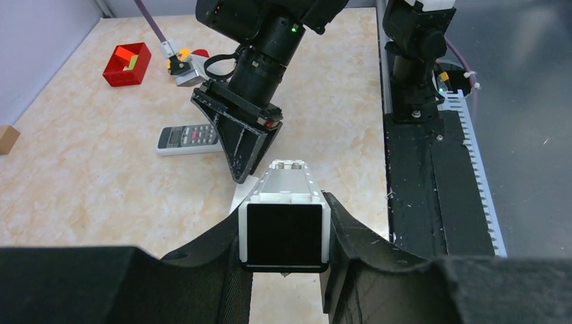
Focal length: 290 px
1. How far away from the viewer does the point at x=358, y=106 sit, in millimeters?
Estimated at 496 millimeters.
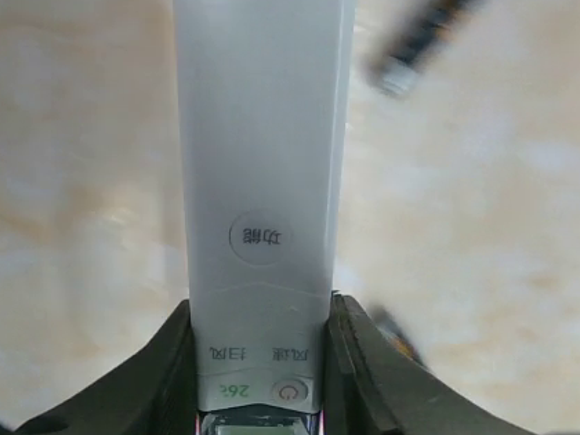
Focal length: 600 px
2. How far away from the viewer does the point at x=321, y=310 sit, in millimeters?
Estimated at 118 millimeters.
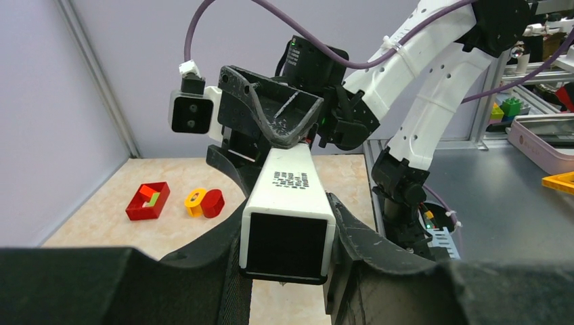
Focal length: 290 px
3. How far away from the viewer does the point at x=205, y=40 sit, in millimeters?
Estimated at 734 millimeters.
